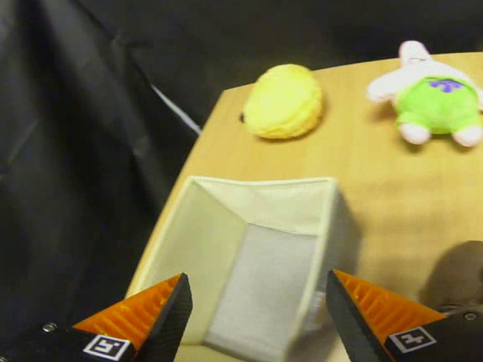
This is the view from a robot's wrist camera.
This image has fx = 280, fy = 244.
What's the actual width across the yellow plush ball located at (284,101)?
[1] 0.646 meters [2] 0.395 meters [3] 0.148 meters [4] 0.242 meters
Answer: [3]
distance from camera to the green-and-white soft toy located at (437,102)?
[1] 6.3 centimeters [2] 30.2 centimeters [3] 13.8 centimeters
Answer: [2]
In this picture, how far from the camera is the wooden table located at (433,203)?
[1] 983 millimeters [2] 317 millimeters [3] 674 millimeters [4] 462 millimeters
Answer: [2]
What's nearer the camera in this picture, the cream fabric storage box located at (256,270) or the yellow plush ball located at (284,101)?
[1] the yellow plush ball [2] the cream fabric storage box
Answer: [2]
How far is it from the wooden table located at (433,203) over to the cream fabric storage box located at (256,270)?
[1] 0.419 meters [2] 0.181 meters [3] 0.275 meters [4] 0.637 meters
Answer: [3]
